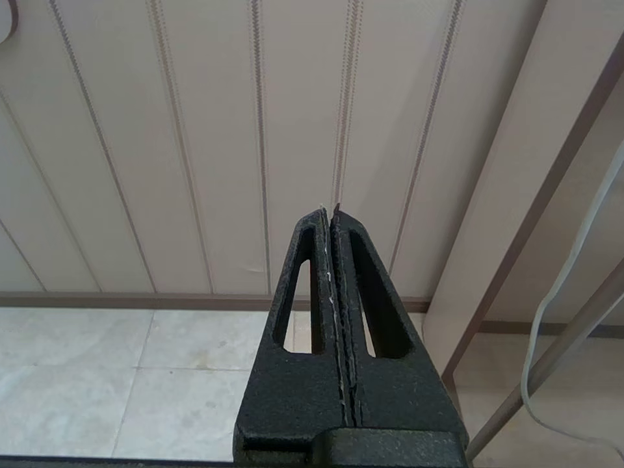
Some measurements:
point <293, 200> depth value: 74.2 cm
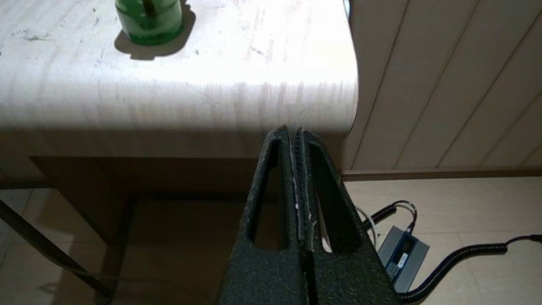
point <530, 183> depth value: 112.6 cm
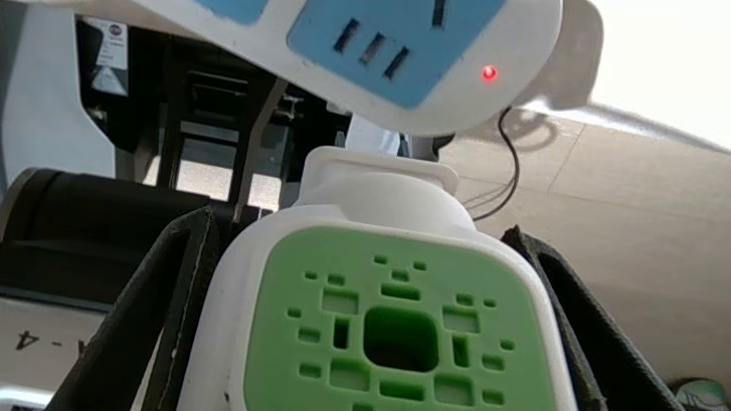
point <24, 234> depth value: 37.5 cm
